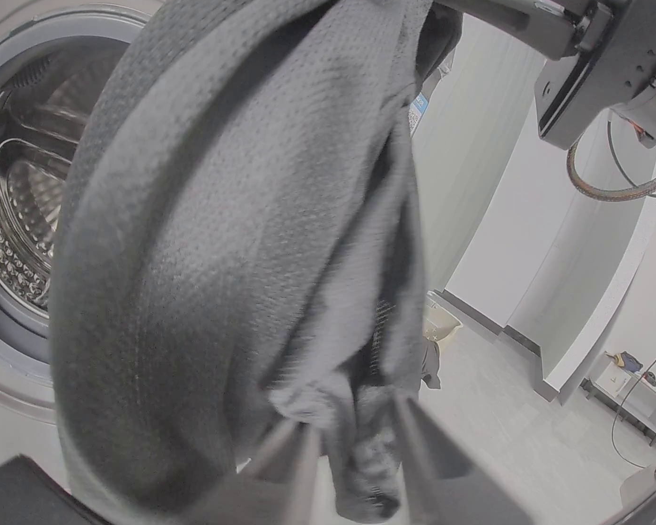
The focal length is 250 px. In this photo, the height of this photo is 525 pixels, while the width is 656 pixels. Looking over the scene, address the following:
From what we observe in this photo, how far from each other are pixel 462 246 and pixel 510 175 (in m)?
0.864

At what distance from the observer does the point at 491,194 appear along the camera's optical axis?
6.350 feet

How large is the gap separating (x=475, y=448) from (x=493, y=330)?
1.681 m

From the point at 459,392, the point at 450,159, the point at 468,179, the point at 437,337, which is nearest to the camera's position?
the point at 437,337

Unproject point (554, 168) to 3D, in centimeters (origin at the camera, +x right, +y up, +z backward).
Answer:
(207.9, 88.5, -161.7)

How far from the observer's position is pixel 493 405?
908 millimetres

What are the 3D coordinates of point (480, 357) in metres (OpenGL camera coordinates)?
(0.977, -0.629, -1.351)

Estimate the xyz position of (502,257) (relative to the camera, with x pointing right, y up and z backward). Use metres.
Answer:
(1.625, 0.050, -1.950)

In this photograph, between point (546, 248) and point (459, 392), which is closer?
point (459, 392)

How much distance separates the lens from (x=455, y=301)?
2.214 meters

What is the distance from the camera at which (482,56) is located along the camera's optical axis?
99.6cm

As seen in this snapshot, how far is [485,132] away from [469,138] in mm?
254

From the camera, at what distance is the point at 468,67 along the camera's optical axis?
986 mm

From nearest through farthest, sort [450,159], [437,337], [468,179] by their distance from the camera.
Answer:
[437,337] → [450,159] → [468,179]

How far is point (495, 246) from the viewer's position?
1.992 meters

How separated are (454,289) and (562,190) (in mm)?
1425

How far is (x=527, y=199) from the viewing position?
1798mm

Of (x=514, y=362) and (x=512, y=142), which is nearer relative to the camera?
(x=514, y=362)

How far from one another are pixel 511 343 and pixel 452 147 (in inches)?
72.11

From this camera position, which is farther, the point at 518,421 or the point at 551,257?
the point at 551,257

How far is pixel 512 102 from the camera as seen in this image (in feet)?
4.703

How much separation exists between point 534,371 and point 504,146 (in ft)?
6.253

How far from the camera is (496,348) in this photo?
159.8cm
